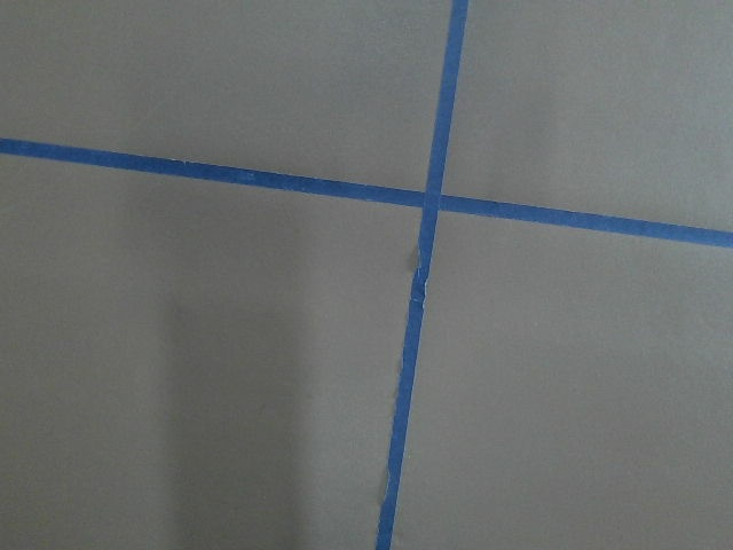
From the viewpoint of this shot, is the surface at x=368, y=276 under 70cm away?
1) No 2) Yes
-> 2
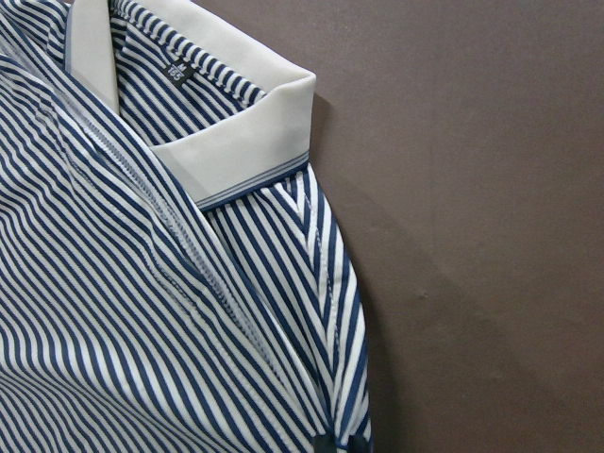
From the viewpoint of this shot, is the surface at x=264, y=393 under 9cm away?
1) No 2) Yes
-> 1
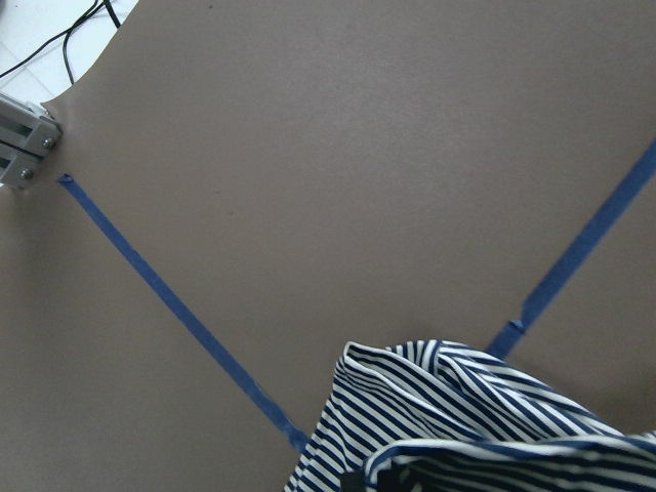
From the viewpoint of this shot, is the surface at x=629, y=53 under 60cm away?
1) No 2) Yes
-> 2
